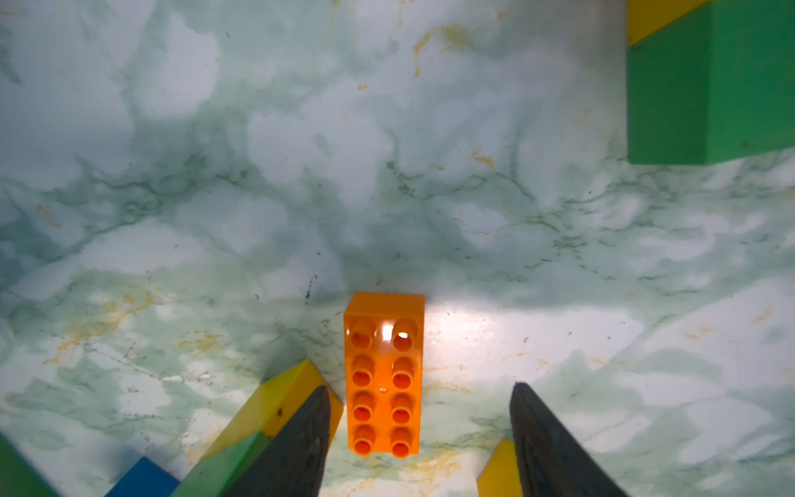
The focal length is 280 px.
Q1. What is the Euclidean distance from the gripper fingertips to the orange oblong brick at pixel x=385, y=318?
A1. 2.9 centimeters

